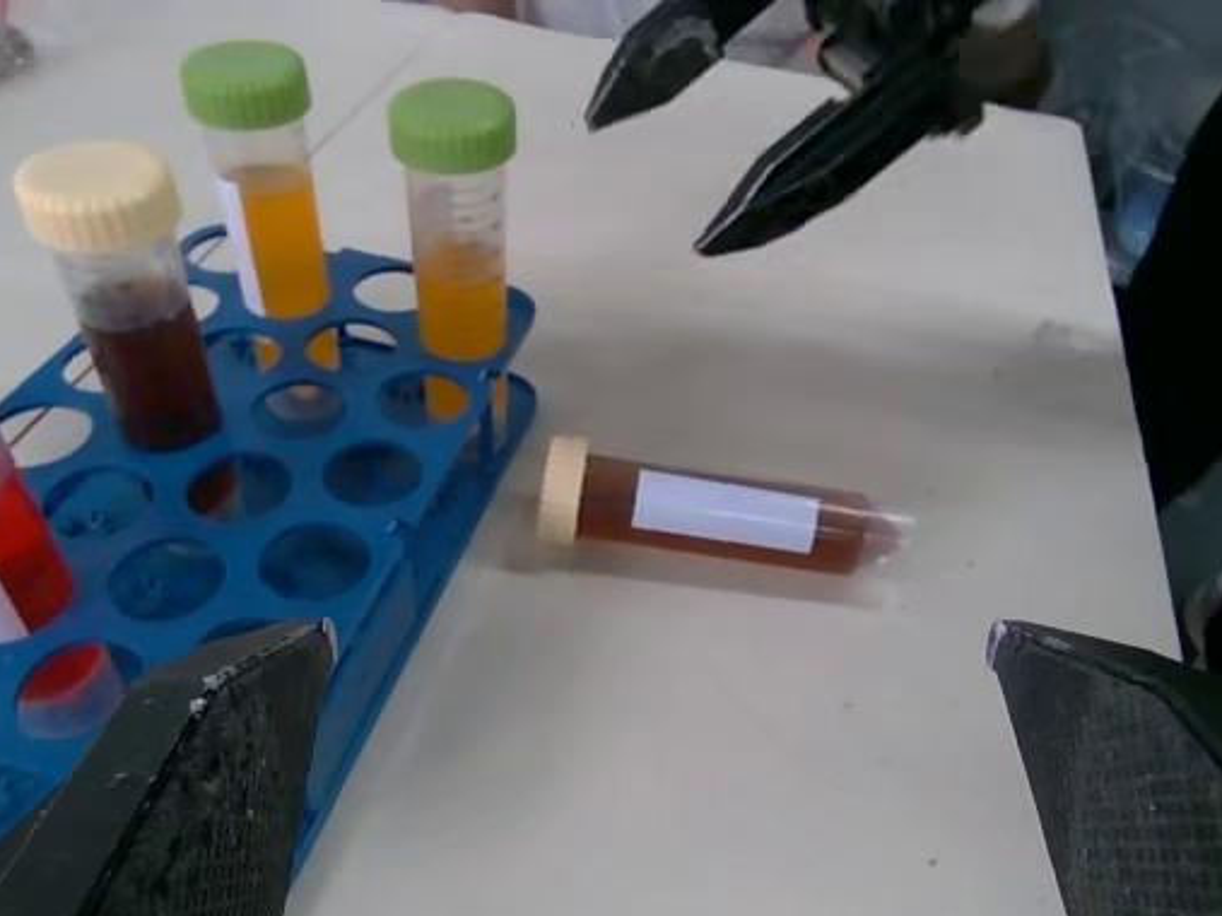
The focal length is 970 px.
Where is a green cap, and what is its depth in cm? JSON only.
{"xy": [454, 126], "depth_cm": 24.8}
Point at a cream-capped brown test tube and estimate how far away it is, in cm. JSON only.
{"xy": [598, 500], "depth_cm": 29.2}
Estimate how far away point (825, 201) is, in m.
0.260
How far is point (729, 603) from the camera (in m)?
0.303
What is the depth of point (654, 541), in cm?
29.9
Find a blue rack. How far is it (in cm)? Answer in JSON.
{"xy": [345, 529], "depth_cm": 25.2}
